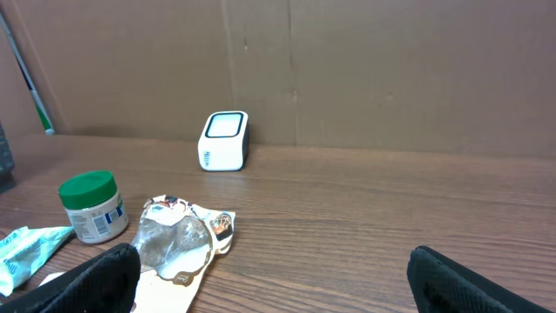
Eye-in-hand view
1. Roughly where is the barcode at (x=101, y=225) relative to the camera, in inches? Use x right, y down, z forward for the axes and give x, y, z.
(-9.3, 3.8, 14.9)
